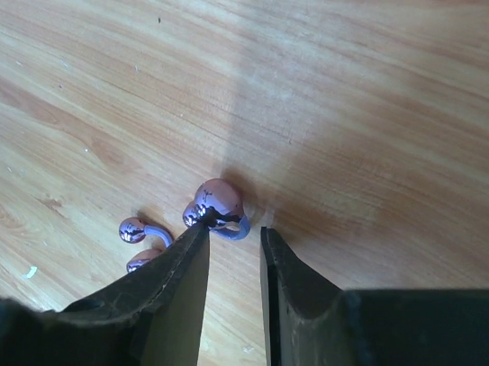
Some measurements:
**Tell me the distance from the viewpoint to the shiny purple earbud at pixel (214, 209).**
~14.2 centimeters.

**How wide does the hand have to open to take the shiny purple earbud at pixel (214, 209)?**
~2.0 centimeters.

